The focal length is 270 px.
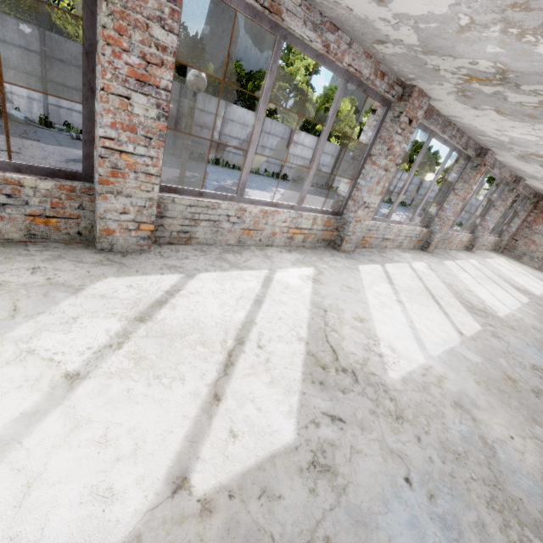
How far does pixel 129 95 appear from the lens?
2.56 meters

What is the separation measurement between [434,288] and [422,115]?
352cm

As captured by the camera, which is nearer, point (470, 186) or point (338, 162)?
point (470, 186)

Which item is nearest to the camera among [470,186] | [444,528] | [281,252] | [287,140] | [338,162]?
[444,528]

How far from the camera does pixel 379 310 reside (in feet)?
13.4

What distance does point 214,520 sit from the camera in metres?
1.41

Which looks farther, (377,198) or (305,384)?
(377,198)

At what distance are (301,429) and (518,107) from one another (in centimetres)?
534

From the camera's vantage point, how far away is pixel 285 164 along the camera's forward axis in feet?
72.2

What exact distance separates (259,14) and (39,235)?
11.3 feet

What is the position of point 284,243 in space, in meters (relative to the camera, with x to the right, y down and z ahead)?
(0.25, -0.54, 5.14)

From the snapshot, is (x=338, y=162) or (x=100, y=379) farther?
(x=338, y=162)

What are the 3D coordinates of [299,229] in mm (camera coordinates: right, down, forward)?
(524, -798, 5160)

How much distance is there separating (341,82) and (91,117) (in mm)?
3475

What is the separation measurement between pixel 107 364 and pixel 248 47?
317ft

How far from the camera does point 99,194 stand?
2.86 m

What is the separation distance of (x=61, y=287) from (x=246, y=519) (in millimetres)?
2389

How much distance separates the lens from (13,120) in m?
11.7

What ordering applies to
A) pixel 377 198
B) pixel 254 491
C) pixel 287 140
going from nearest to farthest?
pixel 254 491 < pixel 377 198 < pixel 287 140

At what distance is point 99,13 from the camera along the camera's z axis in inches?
89.9

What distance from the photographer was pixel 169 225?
3.68m

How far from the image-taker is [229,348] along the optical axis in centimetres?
248

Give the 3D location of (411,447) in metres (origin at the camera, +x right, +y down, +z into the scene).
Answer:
(1.12, 1.40, 2.17)
